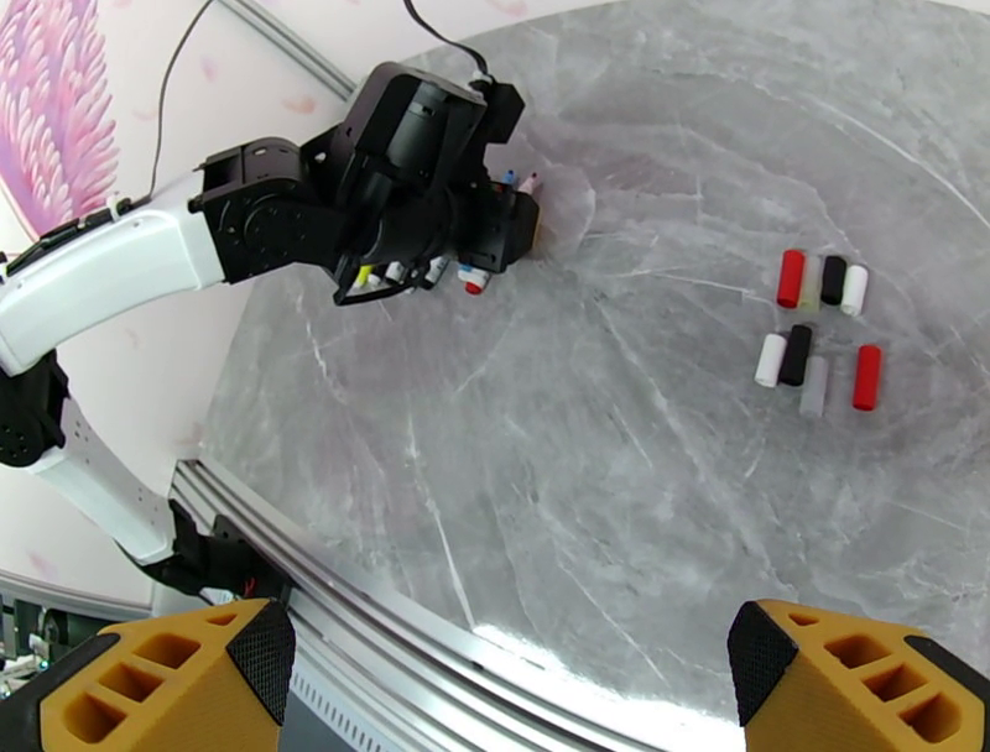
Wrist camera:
Question: State the distance between the gripper fingertips and the pen caps at <796, 355>. Roughly is fine. Use a full sentence.
Answer: The distance separating the pen caps at <796, 355> from the fingertips is 28 centimeters.

